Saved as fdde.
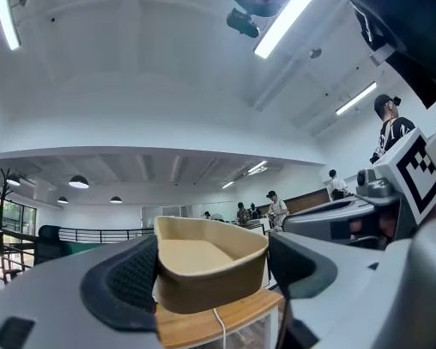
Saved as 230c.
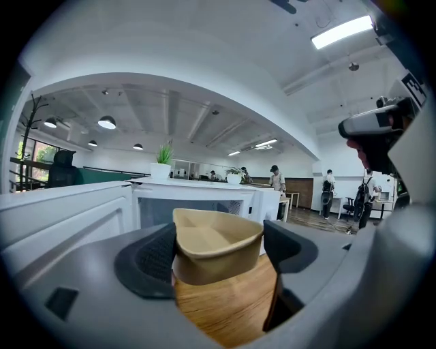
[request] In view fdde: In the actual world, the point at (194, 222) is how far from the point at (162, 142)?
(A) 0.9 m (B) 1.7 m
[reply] B
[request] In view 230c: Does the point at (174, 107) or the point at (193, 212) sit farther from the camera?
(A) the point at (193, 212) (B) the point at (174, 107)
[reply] B
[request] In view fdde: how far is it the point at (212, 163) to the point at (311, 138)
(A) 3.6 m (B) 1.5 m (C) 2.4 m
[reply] A
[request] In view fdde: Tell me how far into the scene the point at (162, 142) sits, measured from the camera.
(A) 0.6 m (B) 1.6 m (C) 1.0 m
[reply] B
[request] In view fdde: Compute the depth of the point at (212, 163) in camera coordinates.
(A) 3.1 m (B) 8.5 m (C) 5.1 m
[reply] C
